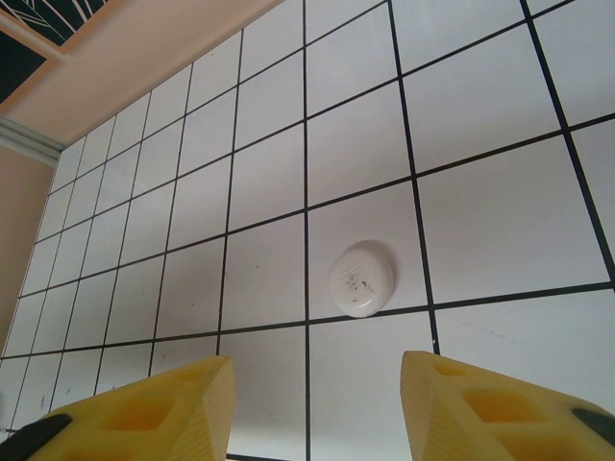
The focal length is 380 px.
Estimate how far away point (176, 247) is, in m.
0.44
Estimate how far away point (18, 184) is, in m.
0.76
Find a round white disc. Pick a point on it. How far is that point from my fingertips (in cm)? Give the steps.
Where the fingertips would meet: pixel (315, 374), depth ≈ 9.3 cm
Round white disc: pixel (360, 279), depth ≈ 26.4 cm
Ahead = object depth − fingertip depth = 26.4 − 9.3 = 17.1 cm
Right of the fingertips ≈ 3.5 cm
Down from the fingertips ≈ -0.3 cm
Straight-line distance = √(ahead² + right² + down²) = √(17.1² + 3.5² + (-0.3)²) = 17.5 cm
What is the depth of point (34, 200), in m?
0.77
